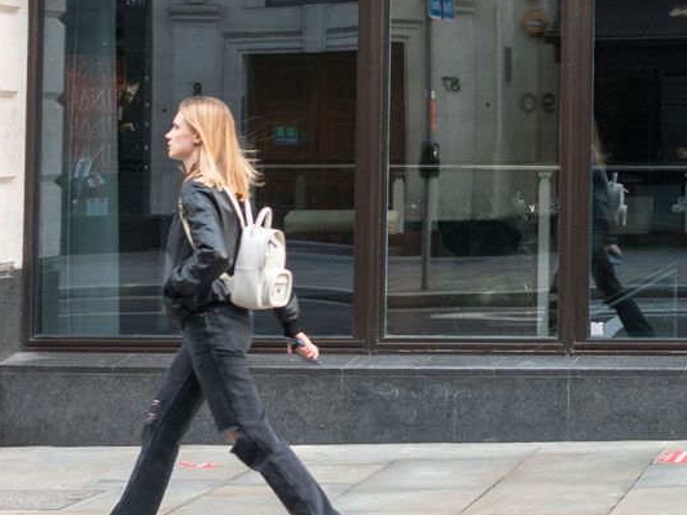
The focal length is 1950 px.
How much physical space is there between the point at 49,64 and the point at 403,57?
7.33 ft

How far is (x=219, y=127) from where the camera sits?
7.86 m

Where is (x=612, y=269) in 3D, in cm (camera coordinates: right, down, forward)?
(164, 8, 1186)

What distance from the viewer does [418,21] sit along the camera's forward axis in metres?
11.9

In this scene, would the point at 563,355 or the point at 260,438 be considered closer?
the point at 260,438

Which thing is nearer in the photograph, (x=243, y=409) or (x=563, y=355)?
(x=243, y=409)

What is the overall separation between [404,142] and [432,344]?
4.10ft

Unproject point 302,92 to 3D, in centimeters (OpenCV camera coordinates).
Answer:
(-26, -102, 1203)

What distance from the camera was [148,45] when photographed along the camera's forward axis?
12239 millimetres

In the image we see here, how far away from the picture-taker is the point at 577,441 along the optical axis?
11481mm

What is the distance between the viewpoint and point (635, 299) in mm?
11867

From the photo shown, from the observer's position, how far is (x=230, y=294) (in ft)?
25.5

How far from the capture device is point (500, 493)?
10004 mm

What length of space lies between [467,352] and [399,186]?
110 centimetres

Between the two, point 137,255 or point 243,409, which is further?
point 137,255

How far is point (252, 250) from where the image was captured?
7711mm

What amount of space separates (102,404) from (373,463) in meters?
1.83

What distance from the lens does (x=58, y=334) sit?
12.4m

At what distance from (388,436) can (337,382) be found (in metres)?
0.45

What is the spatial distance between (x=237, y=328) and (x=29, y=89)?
4.79m

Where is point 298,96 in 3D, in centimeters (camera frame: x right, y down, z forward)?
(-28, -99, 1203)
